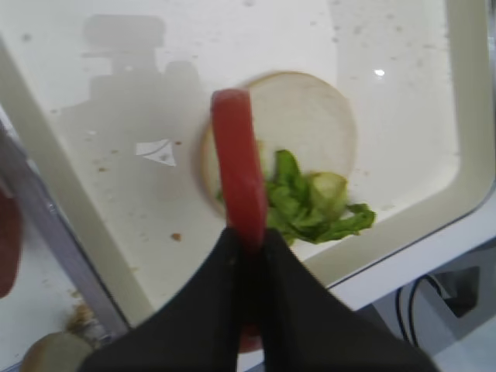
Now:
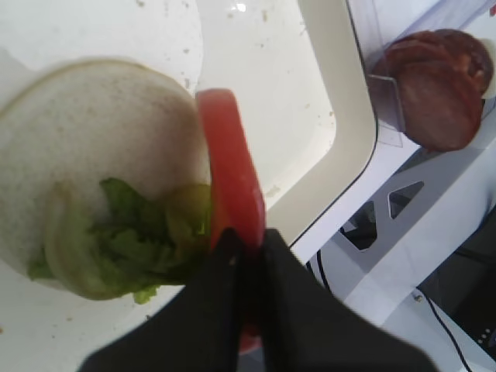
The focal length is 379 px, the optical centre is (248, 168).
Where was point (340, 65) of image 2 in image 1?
[475, 114]
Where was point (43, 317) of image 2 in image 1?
[205, 238]
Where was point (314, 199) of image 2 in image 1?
[424, 223]
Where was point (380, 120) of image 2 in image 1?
out of view
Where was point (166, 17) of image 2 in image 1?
[346, 51]
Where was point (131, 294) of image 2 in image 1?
hidden
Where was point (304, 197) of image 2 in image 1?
[416, 219]
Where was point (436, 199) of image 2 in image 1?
out of view
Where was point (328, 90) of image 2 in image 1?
[459, 134]
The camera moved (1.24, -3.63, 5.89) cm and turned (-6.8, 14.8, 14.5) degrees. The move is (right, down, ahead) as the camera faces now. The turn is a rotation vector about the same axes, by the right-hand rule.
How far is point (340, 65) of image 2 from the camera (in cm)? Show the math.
Same point in image 1: (475, 114)
Lens distortion: small
Corrected for the turn = (475, 114) rotated by (6.8, -14.8, -14.5) degrees = (339, 36)
Parallax in y = 36 - 65 = -29 px
Pixels from centre = 36 - 168 = -132 px
Depth = (focal length * move down - pixels from centre * move ahead) / parallax = (379 * (-3.63) - (-132) * 5.89) / (-29) = (-1375.77 - (-777.48)) / (-29) = -598.29 / (-29) = 20.6 cm
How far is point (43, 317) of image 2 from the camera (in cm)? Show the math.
Same point in image 1: (205, 238)
Lens distortion: small
Corrected for the turn = (205, 238) rotated by (6.8, -14.8, -14.5) degrees = (118, 217)
Parallax in y = 217 - 317 = -100 px
Pixels from centre = 217 - 168 = 49 px
Depth = (focal length * move down - pixels from centre * move ahead) / parallax = (379 * (-3.63) - 49 * 5.89) / (-100) = (-1375.77 - 288.61) / (-100) = -1664.38 / (-100) = 16.6 cm
